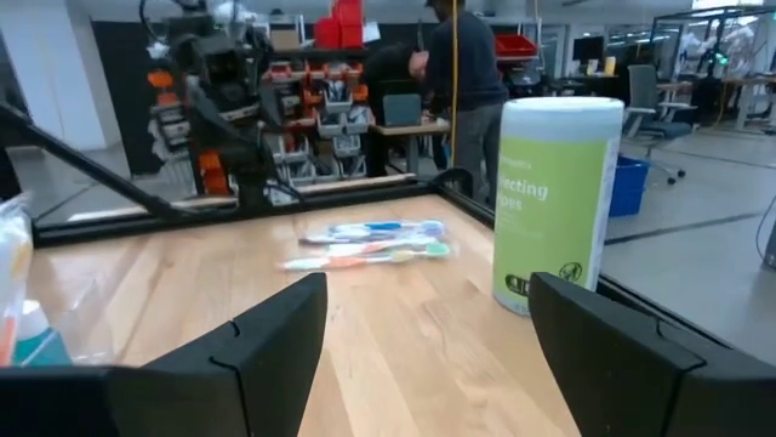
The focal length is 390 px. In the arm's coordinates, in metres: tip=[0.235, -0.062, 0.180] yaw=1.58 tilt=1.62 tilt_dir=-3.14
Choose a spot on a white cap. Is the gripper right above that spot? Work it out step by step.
White cap: at (33, 323)
Where the gripper would land: below the image
Gap right in the image ≈ -0.275 m
Gap up in the image ≈ 0.151 m
Image right, in the arm's axes = (cos(yaw), sin(yaw)) = (cos(1.58), sin(1.58)) = (-0.009, 1.000)
Image up, in the arm's axes = (-sin(yaw), cos(yaw)) = (-1.000, -0.009)
Move = gap right × image right + gap up × image up = -0.275 × (-0.009, 1.000) + 0.151 × (-1.000, -0.009) = (-0.149, -0.276) m
New position = tip + move = (0.235, -0.062) + (-0.149, -0.276) = (0.086, -0.338) m
Length of the move = √((-0.149)² + (-0.276)²) = 0.314 m
Lined up (within 0.02 m)? 0.314 ≥ 0.02, so no
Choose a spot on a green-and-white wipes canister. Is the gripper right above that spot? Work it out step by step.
Green-and-white wipes canister: at (561, 131)
Where the gripper would land: below the image
Gap right in the image ≈ 0.137 m
Gap up in the image ≈ 0.238 m
Image right, in the arm's axes = (cos(yaw), sin(yaw)) = (cos(1.58), sin(1.58)) = (-0.009, 1.000)
Image up, in the arm's axes = (-sin(yaw), cos(yaw)) = (-1.000, -0.009)
Move = gap right × image right + gap up × image up = 0.137 × (-0.009, 1.000) + 0.238 × (-1.000, -0.009) = (-0.239, 0.135) m
New position = tip + move = (0.235, -0.062) + (-0.239, 0.135) = (-0.004, 0.073) m
Length of the move = √((-0.239)² + 0.135²) = 0.274 m
Lined up (within 0.02 m)? 0.274 ≥ 0.02, so no
